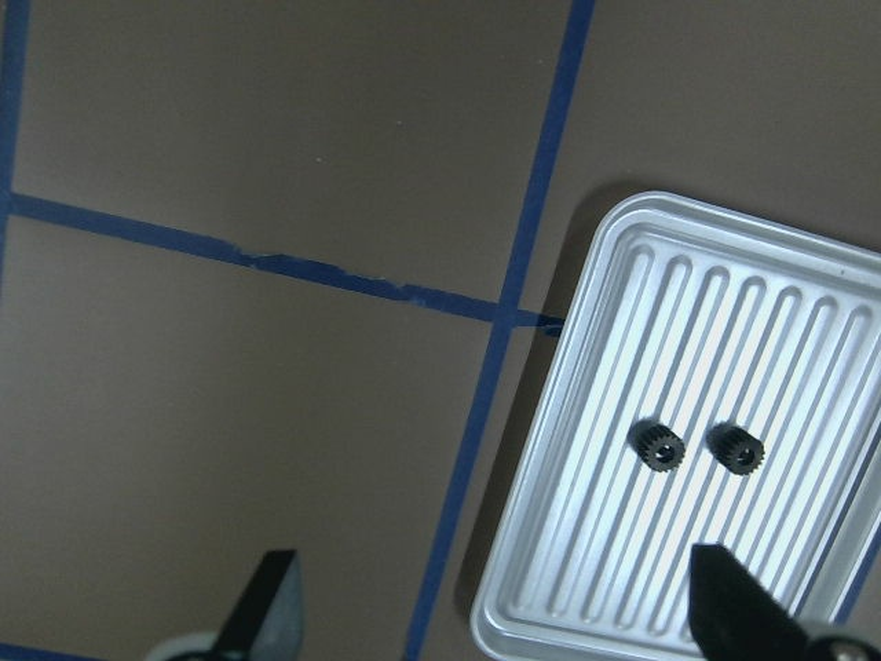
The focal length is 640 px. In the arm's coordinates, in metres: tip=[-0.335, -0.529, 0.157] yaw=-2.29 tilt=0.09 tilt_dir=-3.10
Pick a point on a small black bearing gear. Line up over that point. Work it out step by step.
Small black bearing gear: at (655, 444)
Spot straight below the gripper: (447, 390)
Error right in the picture: about 0.102 m
Error up in the picture: about -0.029 m
Picture right, in the arm's axes = (cos(yaw), sin(yaw)) = (cos(-2.29), sin(-2.29)) = (-0.659, -0.752)
Picture up, in the arm's axes = (-sin(yaw), cos(yaw)) = (0.752, -0.659)
Move = error right * picture right + error up * picture up = 0.102 * (-0.659, -0.752) + (-0.029) * (0.752, -0.659) = (-0.089, -0.058) m
New position = tip + move = (-0.335, -0.529) + (-0.089, -0.058) = (-0.424, -0.587) m
Distance to move = sqrt((-0.089)^2 + (-0.058)^2) = 0.106 m
Lined up before the move (within 0.02 m)? 0.106 >= 0.02, so no
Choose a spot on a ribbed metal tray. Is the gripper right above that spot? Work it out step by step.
Ribbed metal tray: at (713, 316)
Spot straight below the gripper: (447, 390)
Error right in the picture: about 0.133 m
Error up in the picture: about 0.033 m
Picture right, in the arm's axes = (cos(yaw), sin(yaw)) = (cos(-2.29), sin(-2.29)) = (-0.659, -0.752)
Picture up, in the arm's axes = (-sin(yaw), cos(yaw)) = (0.752, -0.659)
Move = error right * picture right + error up * picture up = 0.133 * (-0.659, -0.752) + 0.033 * (0.752, -0.659) = (-0.063, -0.122) m
New position = tip + move = (-0.335, -0.529) + (-0.063, -0.122) = (-0.398, -0.651) m
Distance to move = sqrt((-0.063)^2 + (-0.122)^2) = 0.137 m
Lined up (within 0.02 m)? 0.137 >= 0.02, so no
